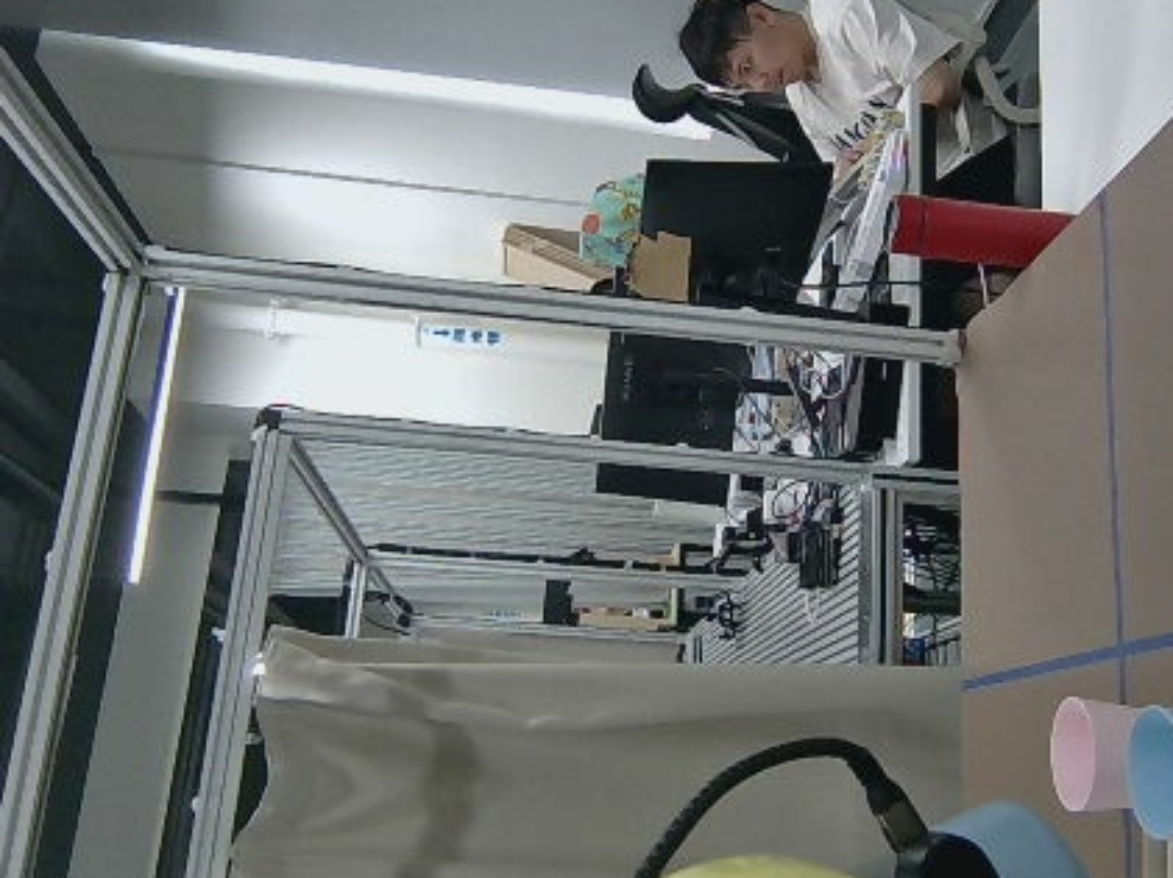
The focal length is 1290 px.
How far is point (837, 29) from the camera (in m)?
2.624
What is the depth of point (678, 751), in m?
1.875
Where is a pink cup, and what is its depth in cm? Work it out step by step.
Position in the image: (1088, 740)
Endpoints: (1086, 808), (1096, 700)
Size in the image = sqrt((1096 - 1086)^2 + (808 - 700)^2) = 108 px
Actual size ≈ 7.0 cm
Depth = focal length * actual size / size in the image = 1290 * 7.0 / 108 = 83.6 cm
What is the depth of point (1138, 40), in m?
1.333
